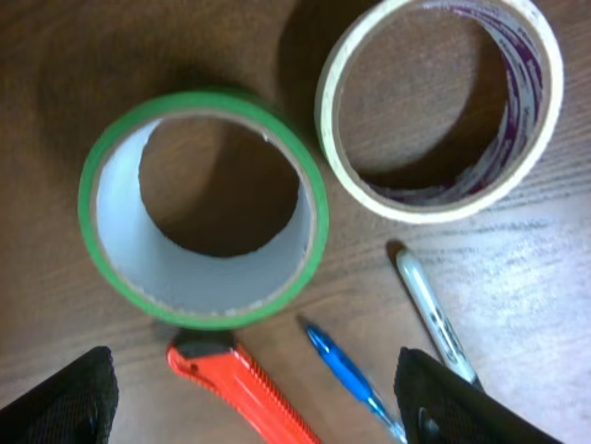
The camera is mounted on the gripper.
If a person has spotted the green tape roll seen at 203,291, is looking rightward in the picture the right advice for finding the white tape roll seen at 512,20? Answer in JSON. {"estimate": "yes"}
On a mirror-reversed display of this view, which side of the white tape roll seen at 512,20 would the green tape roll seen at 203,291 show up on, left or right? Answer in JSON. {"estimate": "right"}
